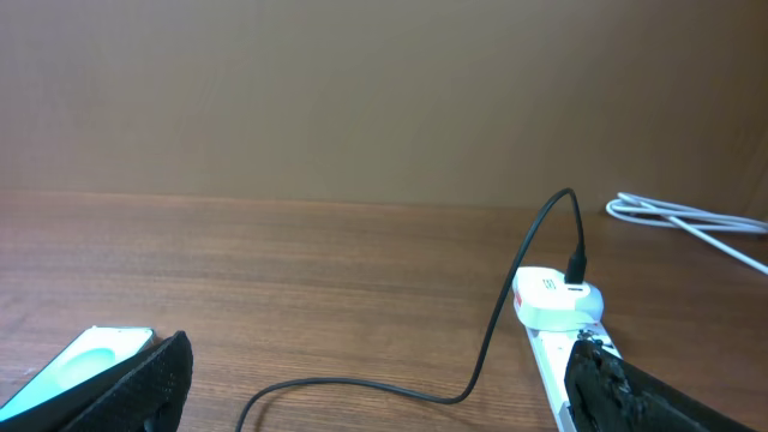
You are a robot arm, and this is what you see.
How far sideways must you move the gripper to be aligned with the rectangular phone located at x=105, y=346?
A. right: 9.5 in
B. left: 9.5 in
B
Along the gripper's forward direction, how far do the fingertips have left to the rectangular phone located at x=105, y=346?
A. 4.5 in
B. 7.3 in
B
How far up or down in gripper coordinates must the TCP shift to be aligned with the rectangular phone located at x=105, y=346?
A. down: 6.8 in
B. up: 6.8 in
A
